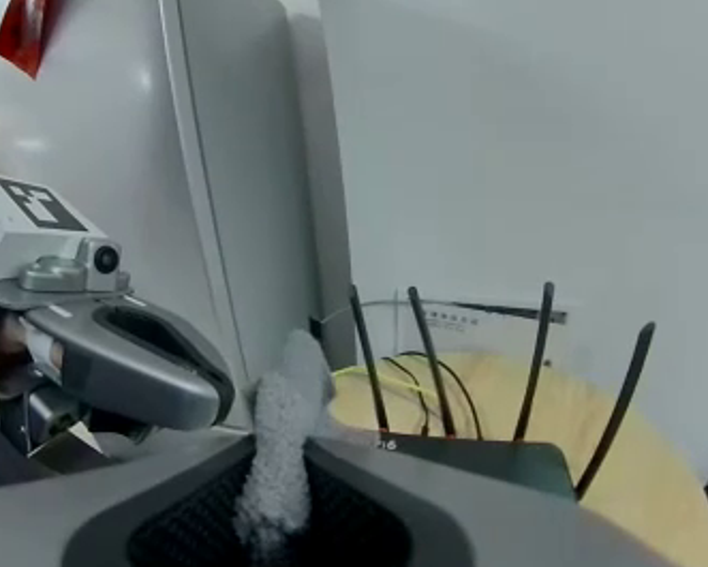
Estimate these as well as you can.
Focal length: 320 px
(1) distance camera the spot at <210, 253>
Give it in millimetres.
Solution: 388 mm
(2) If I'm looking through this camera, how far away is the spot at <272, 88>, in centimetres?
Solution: 61.4 cm
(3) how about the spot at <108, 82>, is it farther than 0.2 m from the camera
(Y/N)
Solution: Y
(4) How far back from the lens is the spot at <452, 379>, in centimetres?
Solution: 54.3 cm
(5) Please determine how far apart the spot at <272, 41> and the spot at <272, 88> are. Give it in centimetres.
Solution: 13.2 cm
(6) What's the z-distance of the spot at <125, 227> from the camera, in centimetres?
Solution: 37.5 cm
